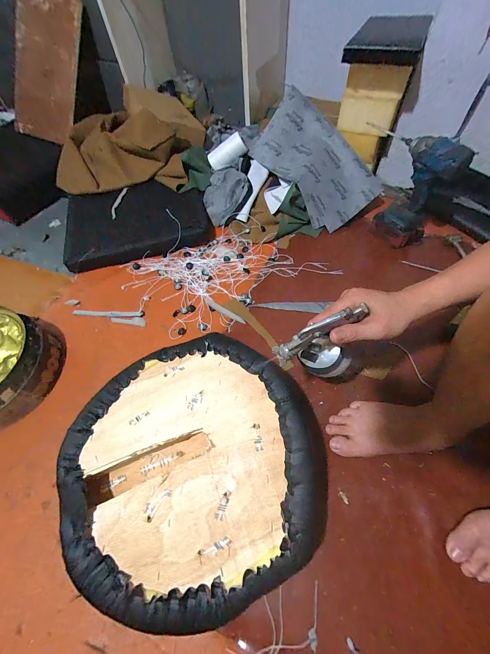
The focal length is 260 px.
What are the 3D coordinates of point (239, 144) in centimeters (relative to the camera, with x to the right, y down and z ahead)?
(-1.7, -58.2, 82.2)

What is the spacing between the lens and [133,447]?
40.5 centimetres

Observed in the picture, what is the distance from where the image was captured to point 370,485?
0.462 m

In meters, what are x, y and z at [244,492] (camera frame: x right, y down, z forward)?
(-0.001, 0.243, 0.378)

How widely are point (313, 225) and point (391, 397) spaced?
521mm

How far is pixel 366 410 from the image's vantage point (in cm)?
49.9

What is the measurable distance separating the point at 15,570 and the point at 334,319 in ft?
2.079

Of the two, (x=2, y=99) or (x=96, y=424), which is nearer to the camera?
(x=96, y=424)

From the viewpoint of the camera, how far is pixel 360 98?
67.0 cm

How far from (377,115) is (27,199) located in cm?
108.8

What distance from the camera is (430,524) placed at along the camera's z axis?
42.9cm

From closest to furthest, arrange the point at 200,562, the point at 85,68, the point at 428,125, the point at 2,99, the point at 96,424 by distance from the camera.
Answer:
the point at 200,562
the point at 96,424
the point at 428,125
the point at 85,68
the point at 2,99

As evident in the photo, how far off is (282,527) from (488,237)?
900mm

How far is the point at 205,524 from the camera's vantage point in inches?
14.29

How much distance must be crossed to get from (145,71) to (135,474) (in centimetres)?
143.2

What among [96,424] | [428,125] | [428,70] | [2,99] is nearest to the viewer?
[96,424]

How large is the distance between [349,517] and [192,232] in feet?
2.482

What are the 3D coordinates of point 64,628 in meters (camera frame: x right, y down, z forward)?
(-0.262, 0.436, 0.374)

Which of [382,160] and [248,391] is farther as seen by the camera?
[382,160]

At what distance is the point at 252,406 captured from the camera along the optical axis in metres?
0.427

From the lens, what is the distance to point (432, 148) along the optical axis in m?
0.550

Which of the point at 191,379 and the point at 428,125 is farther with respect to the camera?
the point at 428,125

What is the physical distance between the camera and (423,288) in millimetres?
347
